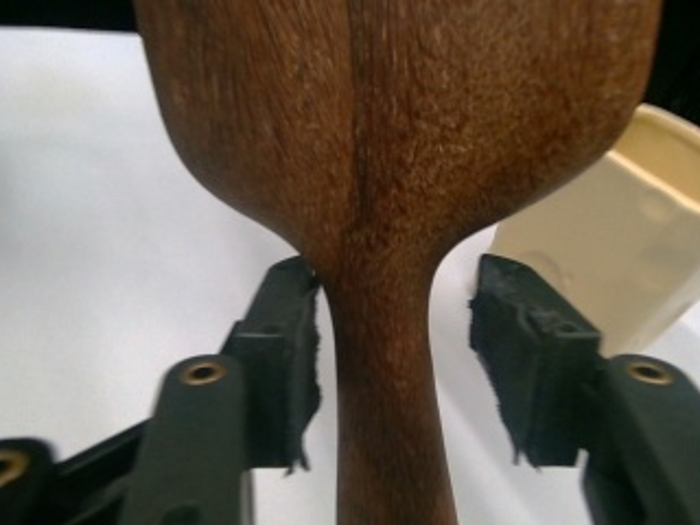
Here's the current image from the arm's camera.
Who is nearer to the camera, the handle at (386,362) or the surface at (604,254)?
The handle at (386,362).
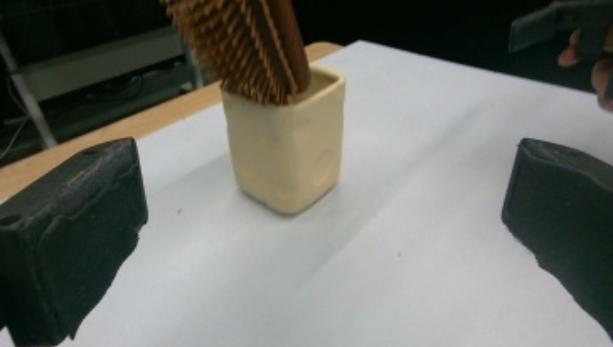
Who is nearer to the camera, the cup at (287,144) or the surface at (162,226)?
The cup at (287,144).
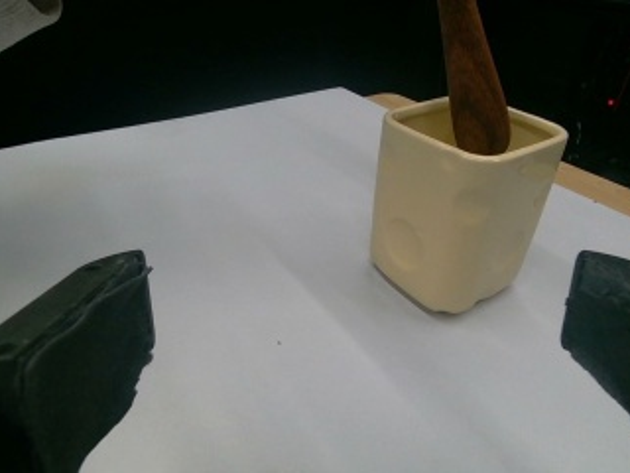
Who is nearer to the camera, the surface at (203,225) or the cup at (453,207)?
The cup at (453,207).
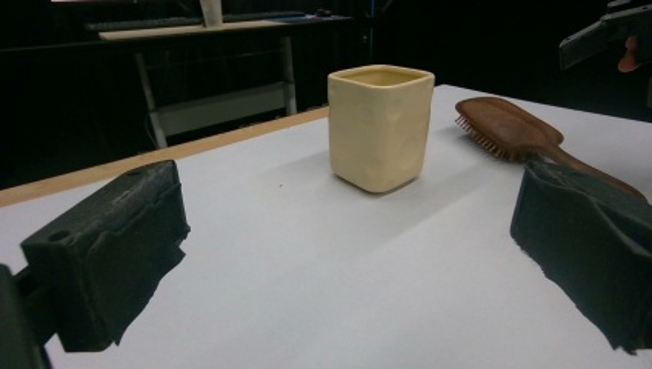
Who is nearer to the camera, the brush at (522,139) or the cup at (380,128)?
The cup.
